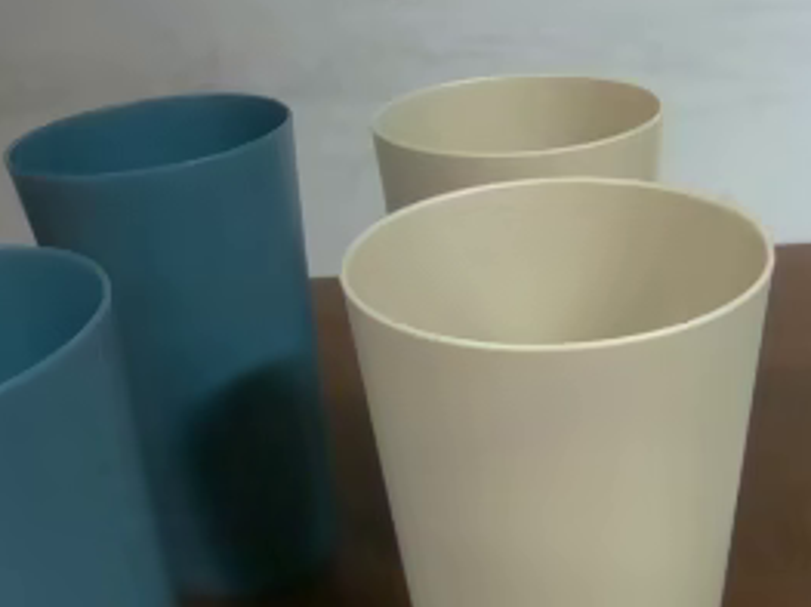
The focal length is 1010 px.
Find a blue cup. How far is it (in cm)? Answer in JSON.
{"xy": [158, 180], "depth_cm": 28.2}
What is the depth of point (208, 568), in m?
0.366
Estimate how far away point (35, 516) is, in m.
0.186
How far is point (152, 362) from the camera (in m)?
0.313
